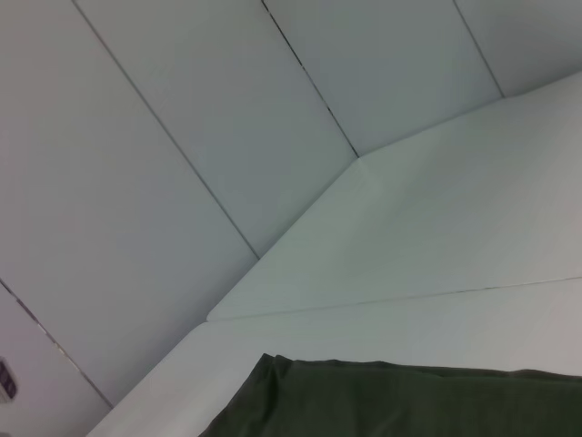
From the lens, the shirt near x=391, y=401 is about 48 centimeters away.
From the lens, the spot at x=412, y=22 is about 110 centimeters away.
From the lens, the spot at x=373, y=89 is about 125 centimeters away.
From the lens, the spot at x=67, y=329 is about 96 centimeters away.
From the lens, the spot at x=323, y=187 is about 132 centimeters away.
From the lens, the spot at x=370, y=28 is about 116 centimeters away.
